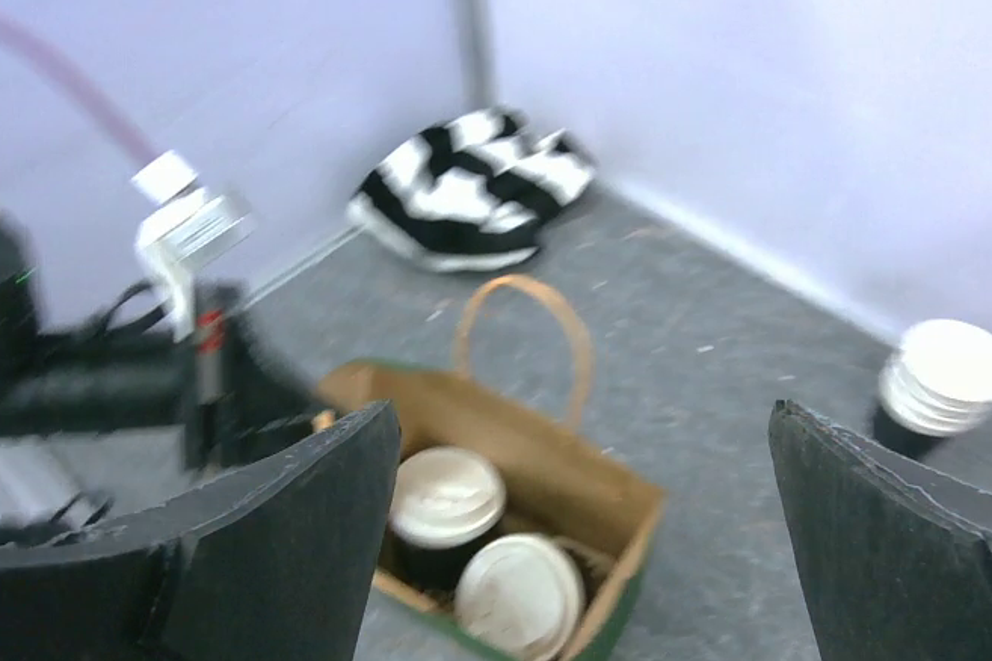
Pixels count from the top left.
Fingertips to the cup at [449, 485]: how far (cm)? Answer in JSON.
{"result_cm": 38.4}
